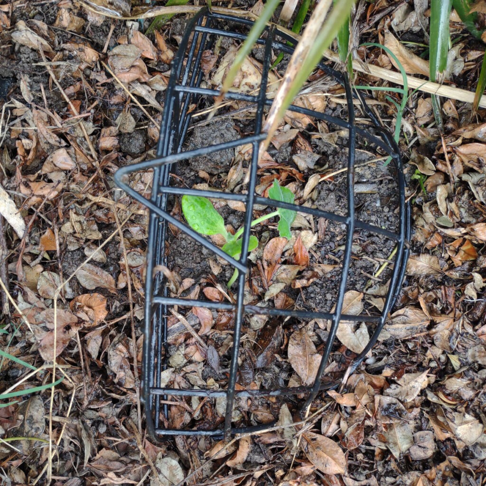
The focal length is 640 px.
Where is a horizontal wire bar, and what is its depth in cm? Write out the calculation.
Location: (260, 309)
Edge pixels: (152, 299), (379, 319)
Size in the image = sqrt((379 - 152)^2 + (319 - 299)^2) = 228 px
Real size: about 17.2 cm
Depth = focal length * real size / size in the image = 640 * 17.2 / 228 = 48.3 cm
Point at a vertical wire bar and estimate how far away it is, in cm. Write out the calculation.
Location: (245, 237)
Edge pixels: (227, 438), (271, 30)
Size in the image = sqrt((271 - 227)^2 + (438 - 30)^2) = 410 px
Real size: about 31.4 cm
Depth = focal length * real size / size in the image = 640 * 31.4 / 410 = 49.0 cm
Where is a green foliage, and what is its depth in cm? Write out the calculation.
Location: (216, 223)
Edge pixels: (188, 223), (295, 217)
Size in the image = sqrt((295 - 188)^2 + (223 - 217)^2) = 107 px
Real size: about 9.9 cm
Depth = focal length * real size / size in the image = 640 * 9.9 / 107 = 59.2 cm
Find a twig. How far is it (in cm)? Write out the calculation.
Location: (130, 95)
Edge pixels: (100, 60), (160, 128)
Size in the image = sqrt((160 - 100)^2 + (128 - 60)^2) = 91 px
Real size: about 9.0 cm
Depth = focal length * real size / size in the image = 640 * 9.0 / 91 = 63.3 cm
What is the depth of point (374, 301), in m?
0.624
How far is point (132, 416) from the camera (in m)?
0.620
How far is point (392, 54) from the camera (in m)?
0.605
